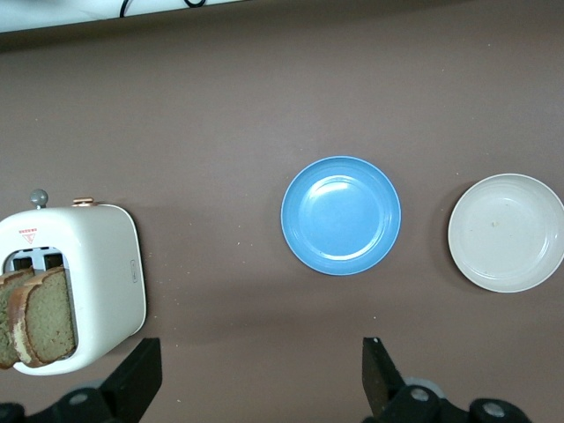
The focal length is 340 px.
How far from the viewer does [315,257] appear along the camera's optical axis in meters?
0.582

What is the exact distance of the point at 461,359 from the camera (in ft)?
1.937

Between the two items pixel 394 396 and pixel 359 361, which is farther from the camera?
pixel 359 361

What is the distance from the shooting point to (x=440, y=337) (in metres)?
0.591

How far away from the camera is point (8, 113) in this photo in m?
0.603

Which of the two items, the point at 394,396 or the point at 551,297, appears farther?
the point at 551,297

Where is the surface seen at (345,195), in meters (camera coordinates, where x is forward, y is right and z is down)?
(0.582, 0.104, -0.034)

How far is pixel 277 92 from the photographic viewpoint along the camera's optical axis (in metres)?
0.589

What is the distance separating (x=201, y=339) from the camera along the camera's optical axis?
604 mm

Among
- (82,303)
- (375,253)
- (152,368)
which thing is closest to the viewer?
(152,368)

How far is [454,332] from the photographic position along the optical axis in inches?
23.20

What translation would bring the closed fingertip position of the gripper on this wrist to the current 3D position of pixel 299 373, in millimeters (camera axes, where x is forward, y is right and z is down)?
(436, 35, 216)

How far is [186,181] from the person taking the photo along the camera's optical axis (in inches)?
23.54

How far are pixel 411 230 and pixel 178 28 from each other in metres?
0.536

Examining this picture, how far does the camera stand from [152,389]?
0.142 metres

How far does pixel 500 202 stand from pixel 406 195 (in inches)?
6.22

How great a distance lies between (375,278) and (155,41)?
56.4 cm

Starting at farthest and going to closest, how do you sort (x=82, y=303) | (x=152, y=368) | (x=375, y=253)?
(x=375, y=253)
(x=82, y=303)
(x=152, y=368)

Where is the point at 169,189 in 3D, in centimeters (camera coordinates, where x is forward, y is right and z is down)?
(59.9, -20.3, -4.5)

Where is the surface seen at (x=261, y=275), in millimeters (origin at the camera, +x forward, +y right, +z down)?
(598, -41, 105)

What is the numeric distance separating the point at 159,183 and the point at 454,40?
1.854 ft

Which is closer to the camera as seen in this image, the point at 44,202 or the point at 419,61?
the point at 44,202

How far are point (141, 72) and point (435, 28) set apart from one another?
1.687 ft

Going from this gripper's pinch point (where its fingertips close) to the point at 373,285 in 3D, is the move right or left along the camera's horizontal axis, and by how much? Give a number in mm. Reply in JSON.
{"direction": "right", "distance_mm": 164}

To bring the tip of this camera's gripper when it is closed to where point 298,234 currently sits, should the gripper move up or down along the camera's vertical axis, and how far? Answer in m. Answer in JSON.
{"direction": "up", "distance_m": 0.029}

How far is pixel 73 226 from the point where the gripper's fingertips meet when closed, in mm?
391

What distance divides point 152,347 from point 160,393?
56.4 cm
